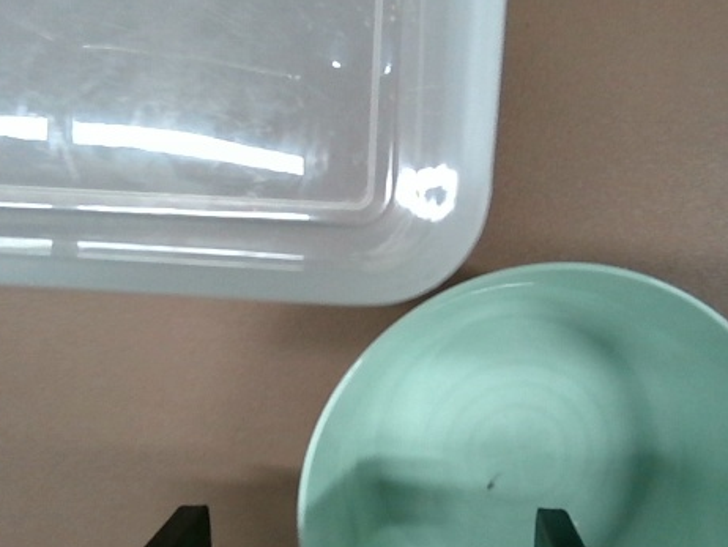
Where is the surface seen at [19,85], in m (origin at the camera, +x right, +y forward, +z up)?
(-0.095, 0.179, 0.051)

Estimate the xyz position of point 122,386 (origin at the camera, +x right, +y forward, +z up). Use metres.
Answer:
(-0.071, 0.183, -0.034)

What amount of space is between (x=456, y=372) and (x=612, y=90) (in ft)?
0.31

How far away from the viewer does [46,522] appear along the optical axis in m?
0.19

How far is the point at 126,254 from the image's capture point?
8.4cm

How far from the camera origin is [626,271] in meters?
0.14

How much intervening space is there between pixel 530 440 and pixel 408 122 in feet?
0.33

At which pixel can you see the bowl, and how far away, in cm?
(561, 407), 17.9 cm

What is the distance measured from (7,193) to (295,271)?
0.448ft

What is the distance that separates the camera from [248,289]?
82mm

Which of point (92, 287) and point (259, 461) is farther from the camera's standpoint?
point (259, 461)

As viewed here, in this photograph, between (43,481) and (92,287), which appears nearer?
(92,287)

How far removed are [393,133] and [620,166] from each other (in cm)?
6.7

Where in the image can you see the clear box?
(216, 109)

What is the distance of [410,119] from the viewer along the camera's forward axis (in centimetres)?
17.4

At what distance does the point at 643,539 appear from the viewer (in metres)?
0.17

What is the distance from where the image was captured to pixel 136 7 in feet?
0.58

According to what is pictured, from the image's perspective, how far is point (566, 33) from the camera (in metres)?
0.17
